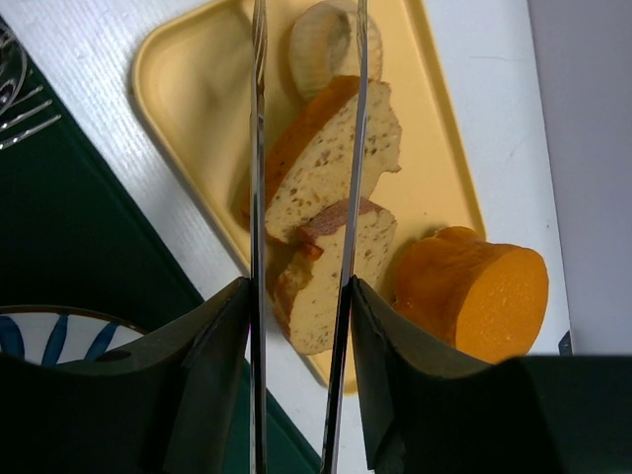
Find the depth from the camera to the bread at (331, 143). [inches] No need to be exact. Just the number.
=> 9
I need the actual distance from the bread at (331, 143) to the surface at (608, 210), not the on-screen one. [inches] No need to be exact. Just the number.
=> 15
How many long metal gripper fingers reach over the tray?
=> Two fingers.
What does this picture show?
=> A gripper with two long, thin metal fingers is held over a yellow tray of bread pieces and other food-like items, beside a dark green surface with a patterned plate and some metal utensils.
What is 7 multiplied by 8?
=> 7 multiplied by 8 is 56.
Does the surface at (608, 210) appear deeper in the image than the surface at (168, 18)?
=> yep
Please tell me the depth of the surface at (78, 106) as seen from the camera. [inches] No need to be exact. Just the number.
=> 8
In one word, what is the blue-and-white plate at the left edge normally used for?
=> Eating
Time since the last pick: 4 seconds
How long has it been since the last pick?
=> It has been 4 seconds since the last pick.
